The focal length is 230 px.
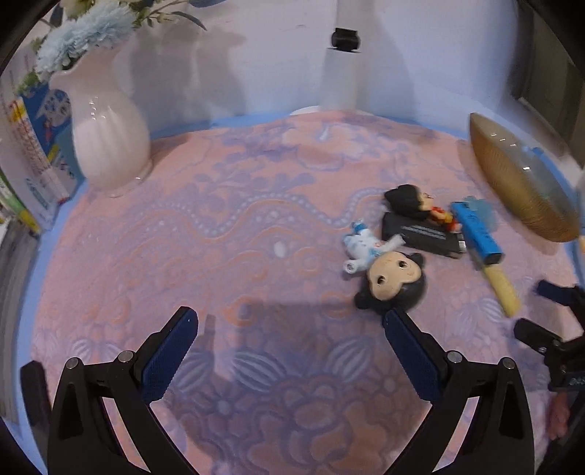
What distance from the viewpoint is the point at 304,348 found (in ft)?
0.406

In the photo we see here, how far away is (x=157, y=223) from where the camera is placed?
0.173m

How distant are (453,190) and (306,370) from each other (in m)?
0.252

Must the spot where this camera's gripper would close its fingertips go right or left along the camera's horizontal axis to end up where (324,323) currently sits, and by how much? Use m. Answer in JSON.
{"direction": "right", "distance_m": 0.022}

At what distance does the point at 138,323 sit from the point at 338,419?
0.469ft

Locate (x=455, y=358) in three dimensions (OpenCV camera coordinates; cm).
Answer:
(6.1, 4.2, 5.8)

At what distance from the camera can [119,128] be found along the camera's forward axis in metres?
0.151

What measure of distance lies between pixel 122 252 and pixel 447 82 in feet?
1.852

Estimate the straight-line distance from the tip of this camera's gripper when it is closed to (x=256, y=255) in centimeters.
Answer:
4.6

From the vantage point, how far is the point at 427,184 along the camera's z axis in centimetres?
21.2

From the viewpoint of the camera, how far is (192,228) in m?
0.171

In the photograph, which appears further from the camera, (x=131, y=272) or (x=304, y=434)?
(x=131, y=272)

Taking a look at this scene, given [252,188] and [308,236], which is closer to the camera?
[308,236]

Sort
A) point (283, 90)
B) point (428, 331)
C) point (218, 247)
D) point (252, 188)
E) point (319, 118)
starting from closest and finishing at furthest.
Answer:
point (428, 331), point (218, 247), point (252, 188), point (319, 118), point (283, 90)

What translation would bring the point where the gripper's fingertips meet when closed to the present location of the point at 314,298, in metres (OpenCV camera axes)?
(0.016, 0.001, 0.011)

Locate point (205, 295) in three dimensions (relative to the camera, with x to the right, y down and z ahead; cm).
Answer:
(-5.7, 3.5, 14.1)

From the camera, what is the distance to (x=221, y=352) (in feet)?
0.394

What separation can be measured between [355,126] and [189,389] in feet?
1.002

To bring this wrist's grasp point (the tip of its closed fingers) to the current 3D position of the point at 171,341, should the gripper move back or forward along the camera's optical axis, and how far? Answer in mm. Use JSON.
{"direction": "back", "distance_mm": 53}

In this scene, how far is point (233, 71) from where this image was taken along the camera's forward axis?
26.0cm

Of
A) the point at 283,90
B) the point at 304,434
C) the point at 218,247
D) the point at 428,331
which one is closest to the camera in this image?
the point at 304,434

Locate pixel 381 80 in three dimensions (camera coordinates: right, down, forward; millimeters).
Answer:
(157, -279, 286)

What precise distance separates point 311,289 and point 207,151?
190 mm

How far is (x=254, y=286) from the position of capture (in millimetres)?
146

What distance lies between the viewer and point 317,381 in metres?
0.112

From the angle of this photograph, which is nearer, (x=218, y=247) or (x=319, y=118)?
(x=218, y=247)

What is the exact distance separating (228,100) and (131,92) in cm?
17.6
